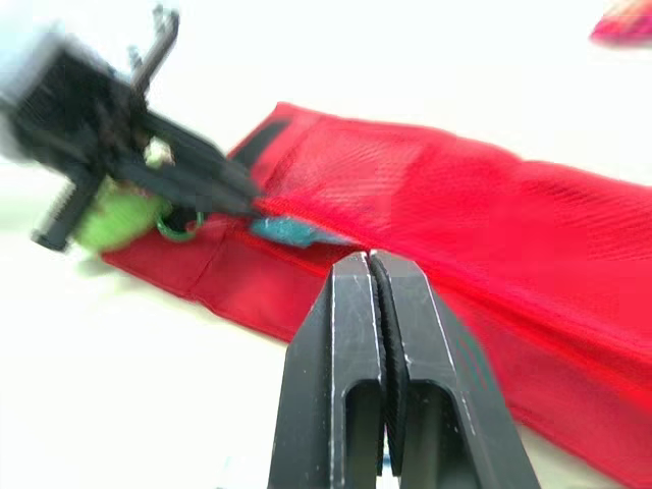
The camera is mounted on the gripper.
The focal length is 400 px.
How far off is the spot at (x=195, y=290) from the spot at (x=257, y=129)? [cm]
12.3 cm.
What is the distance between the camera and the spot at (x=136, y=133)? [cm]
16.9 cm.
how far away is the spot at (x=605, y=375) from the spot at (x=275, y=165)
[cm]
18.3 cm.
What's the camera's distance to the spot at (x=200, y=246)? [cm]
20.1 cm.
